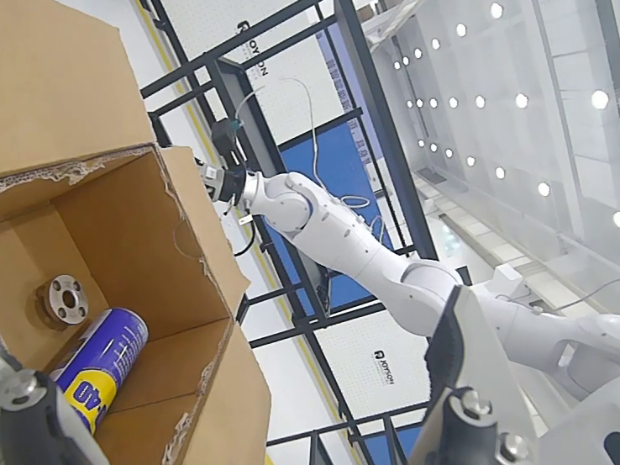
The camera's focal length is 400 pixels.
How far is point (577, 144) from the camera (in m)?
4.378
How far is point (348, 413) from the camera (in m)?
3.550
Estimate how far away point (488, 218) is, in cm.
592.1
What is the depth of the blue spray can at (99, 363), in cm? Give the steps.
True size ~ 5.4 cm
Opposite edges: (77, 350), (124, 379)
Size in the image = sqrt((124 - 77)**2 + (379 - 350)**2) = 55 px
Depth = focal length * true size / size in the image = 400 * 5.4 / 55 = 39.3 cm
